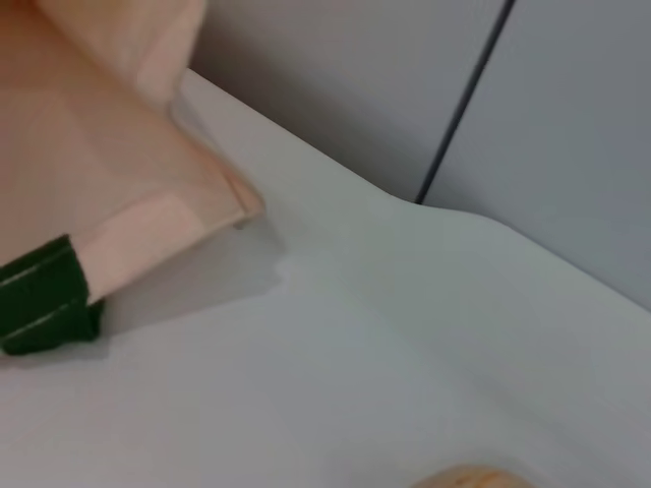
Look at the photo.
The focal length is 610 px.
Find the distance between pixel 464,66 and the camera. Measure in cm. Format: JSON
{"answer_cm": 27.3}

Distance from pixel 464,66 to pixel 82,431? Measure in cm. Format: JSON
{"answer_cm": 21.2}

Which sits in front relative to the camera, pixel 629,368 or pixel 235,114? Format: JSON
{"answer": "pixel 629,368"}

